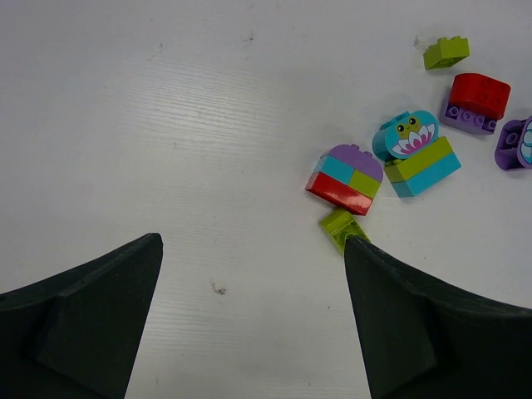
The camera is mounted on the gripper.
### Turning the picture 90 degrees clockwise into portrait, which half would hold the small square red plastic brick near (475, 91), the top or bottom?
Bottom.

### To tow the purple brick near (350, 154) farther from the small square red plastic brick near (475, 91), which way should the robot drag it, right or left?
Left.

### Suppose you stand behind the camera facing the same way. Which shoulder, left or right, is the small lime green brick near (447, 51) closer to?
Right.

### A vertical partition drawn in the image halfway between the purple brick near (350, 154) and the small lime green brick near (447, 51) splits the picture in two. Which part holds the small lime green brick near (447, 51): left or right?
Right.

### Sweeping your gaze down the frame from its upper edge, which would you notice first, the small lime green brick near (447, 51) or the purple brick near (350, 154)?
The small lime green brick.

